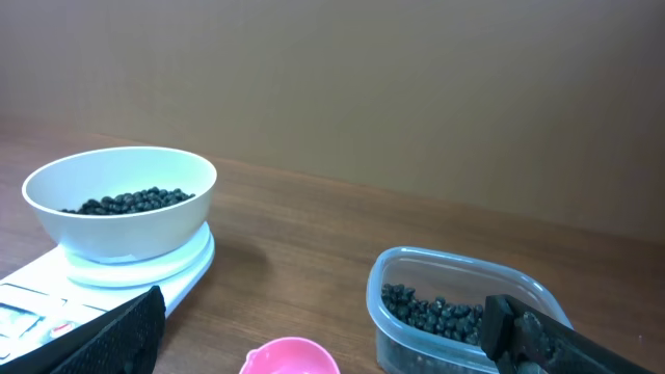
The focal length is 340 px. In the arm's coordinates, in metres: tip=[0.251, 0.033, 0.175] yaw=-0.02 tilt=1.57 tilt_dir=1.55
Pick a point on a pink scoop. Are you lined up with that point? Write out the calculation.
Pink scoop: at (289, 354)
Where the gripper would land if it went straight down: below the image
Error right in the image ≈ -0.012 m
Error up in the image ≈ 0.105 m
Image right, in the arm's axes = (cos(yaw), sin(yaw)) = (cos(-0.02), sin(-0.02)) = (1.000, -0.020)
Image up, in the arm's axes = (-sin(yaw), cos(yaw)) = (0.020, 1.000)
Move = error right × image right + error up × image up = -0.012 × (1.000, -0.020) + 0.105 × (0.020, 1.000) = (-0.010, 0.105) m
Goal = tip + move = (0.251, 0.033) + (-0.010, 0.105) = (0.241, 0.138) m
Length of the move = √((-0.010)² + 0.105²) = 0.105 m
Lined up (within 0.02 m)? 0.105 ≥ 0.02, so no
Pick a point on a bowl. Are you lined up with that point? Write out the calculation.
Bowl: at (109, 171)
Where the gripper would land if it went straight down: below the image
Error right in the image ≈ -0.246 m
Error up in the image ≈ 0.289 m
Image right, in the arm's axes = (cos(yaw), sin(yaw)) = (cos(-0.02), sin(-0.02)) = (1.000, -0.020)
Image up, in the arm's axes = (-sin(yaw), cos(yaw)) = (0.020, 1.000)
Move = error right × image right + error up × image up = -0.246 × (1.000, -0.020) + 0.289 × (0.020, 1.000) = (-0.240, 0.294) m
Goal = tip + move = (0.251, 0.033) + (-0.240, 0.294) = (0.011, 0.327) m
Length of the move = √((-0.240)² + 0.294²) = 0.380 m
Lined up (within 0.02 m)? 0.380 ≥ 0.02, so no
